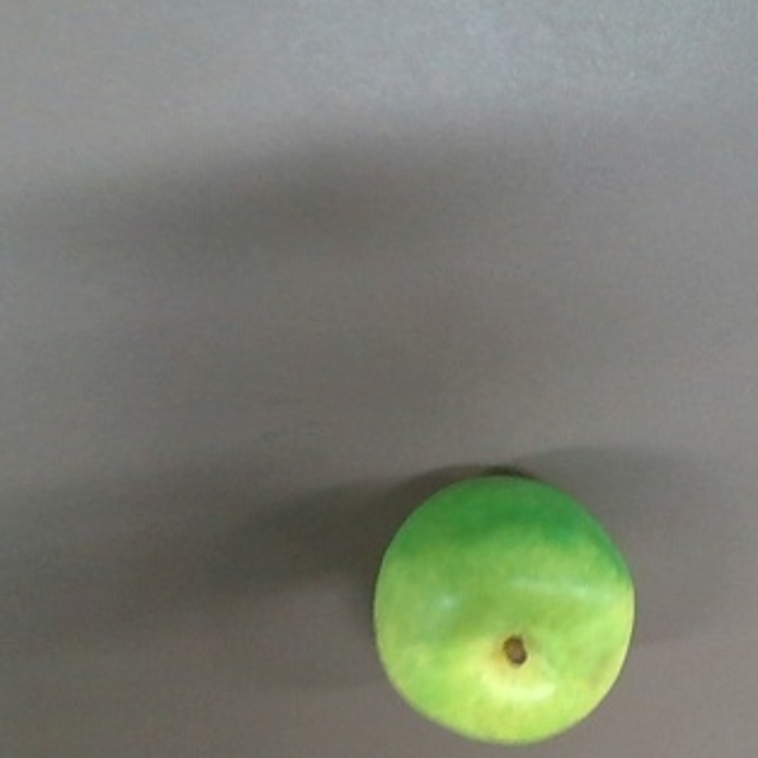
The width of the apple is 7.9 cm.
